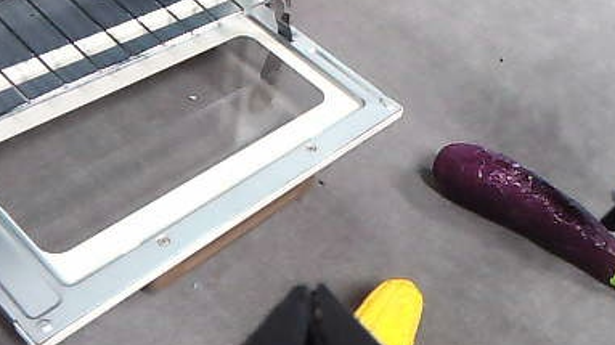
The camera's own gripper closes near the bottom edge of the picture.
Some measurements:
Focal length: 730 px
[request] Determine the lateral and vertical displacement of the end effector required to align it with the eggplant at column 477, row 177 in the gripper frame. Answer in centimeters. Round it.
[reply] 12cm right; 12cm down
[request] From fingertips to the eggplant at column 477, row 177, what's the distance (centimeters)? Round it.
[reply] 40cm
